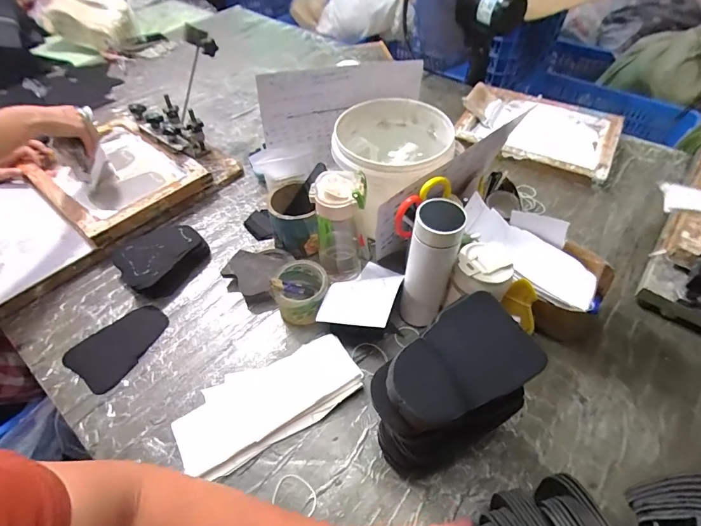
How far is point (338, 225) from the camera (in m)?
0.61
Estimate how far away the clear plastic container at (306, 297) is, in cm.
65.3
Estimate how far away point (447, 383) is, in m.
0.40
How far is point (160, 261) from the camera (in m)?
0.69
